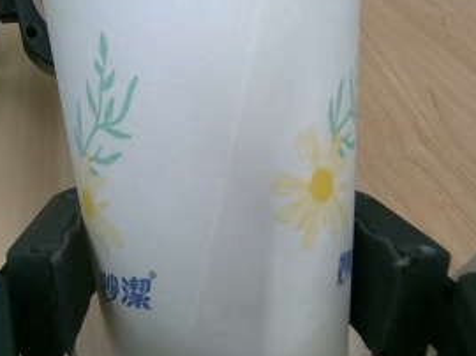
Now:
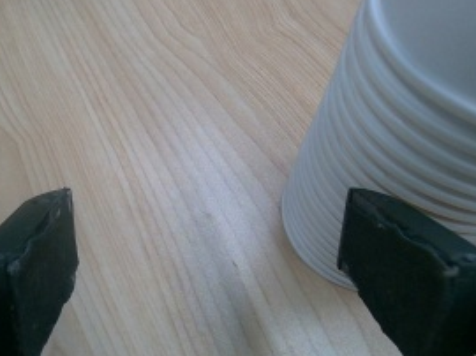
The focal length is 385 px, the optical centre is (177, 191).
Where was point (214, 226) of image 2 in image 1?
hidden
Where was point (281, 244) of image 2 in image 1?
out of view
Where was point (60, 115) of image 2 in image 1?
hidden
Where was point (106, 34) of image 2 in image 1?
hidden
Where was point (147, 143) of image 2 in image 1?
hidden
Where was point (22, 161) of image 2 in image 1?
hidden
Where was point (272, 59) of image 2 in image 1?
[398, 184]
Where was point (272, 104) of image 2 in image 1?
hidden
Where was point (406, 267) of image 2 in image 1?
on the gripper
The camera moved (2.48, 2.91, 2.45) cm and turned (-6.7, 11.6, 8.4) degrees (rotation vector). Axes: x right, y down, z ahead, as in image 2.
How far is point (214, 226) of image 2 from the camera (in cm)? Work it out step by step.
In image 1: hidden, so can't triangulate
Depth by eye ~ 17.3 cm
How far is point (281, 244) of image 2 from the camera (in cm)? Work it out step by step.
In image 1: out of view, so can't triangulate
Depth by eye ~ 16.7 cm
